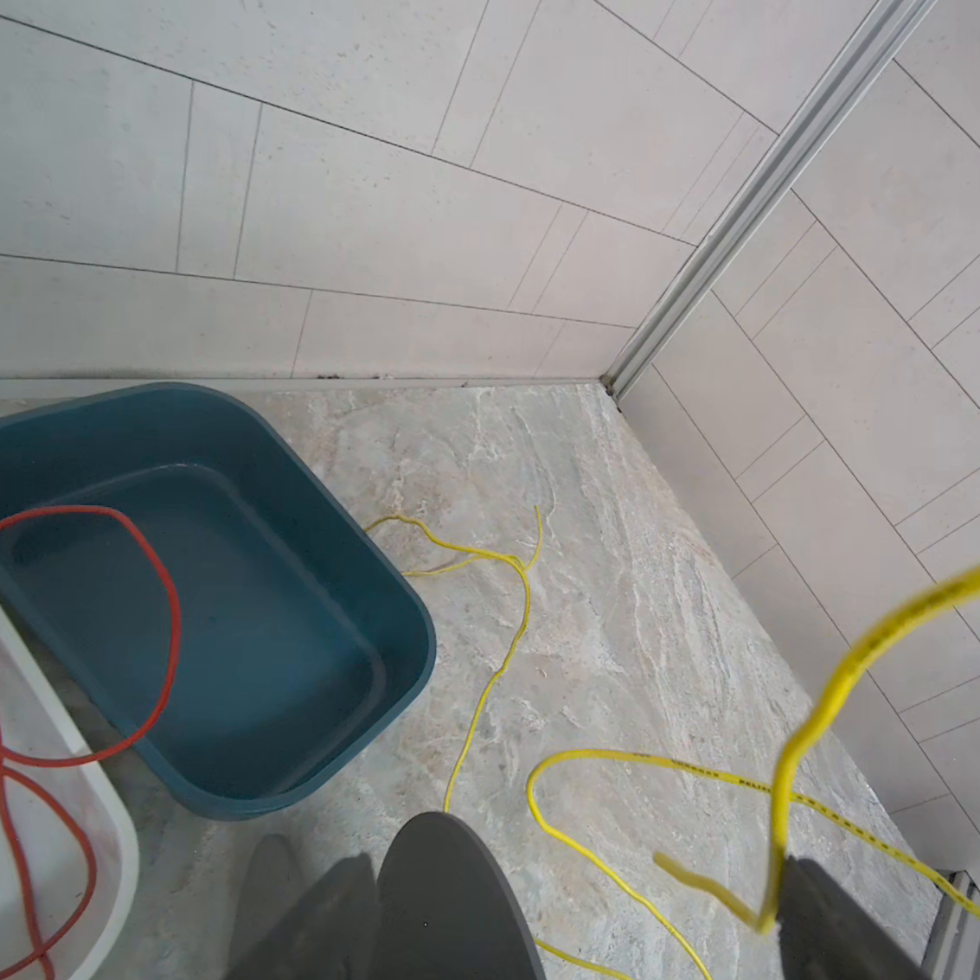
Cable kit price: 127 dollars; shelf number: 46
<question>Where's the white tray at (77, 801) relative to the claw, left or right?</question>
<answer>left</answer>
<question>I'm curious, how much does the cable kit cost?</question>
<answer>127 dollars</answer>
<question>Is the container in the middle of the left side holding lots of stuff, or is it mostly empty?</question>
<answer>It is mostly empty, with just a loop of cable hanging over it.</answer>
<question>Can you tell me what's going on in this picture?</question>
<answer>A gripper is working over a marbled surface with two bins and some red and yellow cables, beside pale tiled-looking walls.</answer>
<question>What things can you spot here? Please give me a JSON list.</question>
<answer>["dark teal bin", "white bin", "red cable", "yellow cables", "dark grey gripper fingers", "marbled surface", "tile-patterned wall panels", "metallic-looking corner trim"]</answer>
